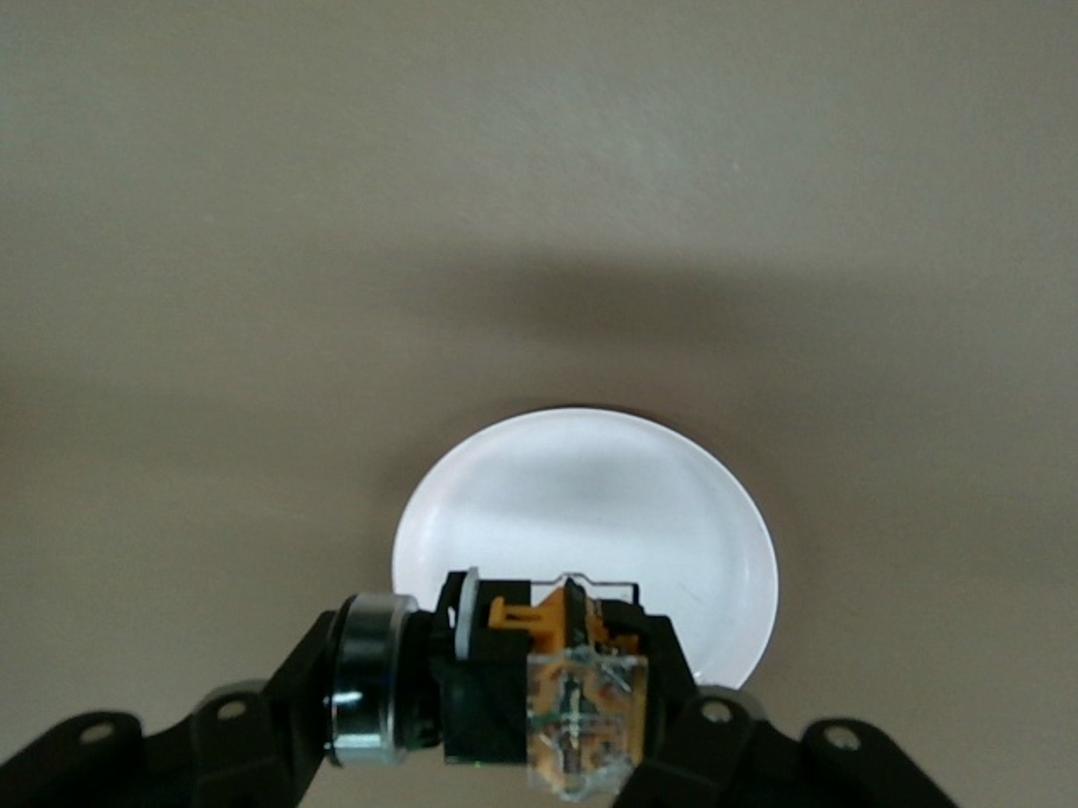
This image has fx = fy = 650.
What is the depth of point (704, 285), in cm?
28.3
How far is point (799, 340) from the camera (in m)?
0.28
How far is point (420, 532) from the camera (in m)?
0.33
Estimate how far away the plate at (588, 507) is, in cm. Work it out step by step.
True size ~ 17.1 cm
Edges: (422, 482), (779, 579)
Size in the image = sqrt((779 - 422)**2 + (579 - 482)**2) = 370 px
Distance = focal length * true size / size in the image = 650 * 17.1 / 370 = 30.0 cm
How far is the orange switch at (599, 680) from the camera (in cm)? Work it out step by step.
True size ~ 2.3 cm
Edges: (529, 700), (645, 667)
Size in the image = sqrt((645 - 529)**2 + (700 - 667)**2) = 121 px
Distance = focal length * true size / size in the image = 650 * 2.3 / 121 = 12.4 cm
